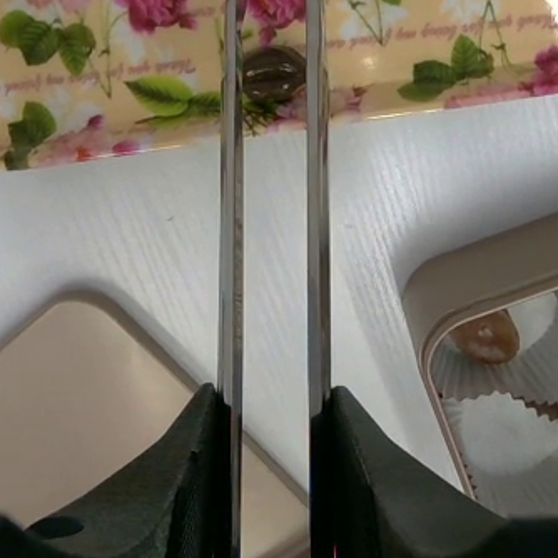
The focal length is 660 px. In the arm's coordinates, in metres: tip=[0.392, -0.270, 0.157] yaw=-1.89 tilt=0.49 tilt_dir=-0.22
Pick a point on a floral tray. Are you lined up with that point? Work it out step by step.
Floral tray: pixel (54, 17)
Where the gripper would land: (295, 238)
Offset right in the picture ≈ -0.091 m
Offset up in the picture ≈ 0.086 m
Picture right, in the arm's axes = (cos(yaw), sin(yaw)) = (cos(-1.89), sin(-1.89)) = (-0.314, -0.949)
Picture up, in the arm's axes = (-sin(yaw), cos(yaw)) = (0.949, -0.314)
Move = offset right × picture right + offset up × picture up = -0.091 × (-0.314, -0.949) + 0.086 × (0.949, -0.314) = (0.110, 0.059) m
Target = tip + move = (0.392, -0.270) + (0.110, 0.059) = (0.502, -0.211) m
Length of the move = √(0.110² + 0.059²) = 0.125 m
Lined up (within 0.02 m)? 0.125 ≥ 0.02, so no
